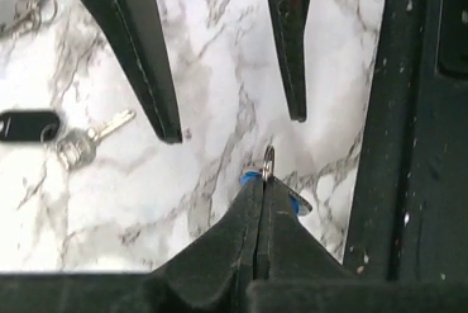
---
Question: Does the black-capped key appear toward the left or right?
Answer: left

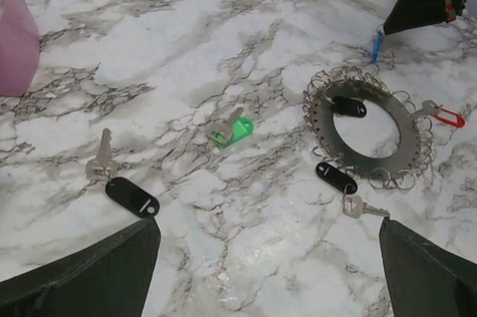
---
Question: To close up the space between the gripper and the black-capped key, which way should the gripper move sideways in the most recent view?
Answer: left

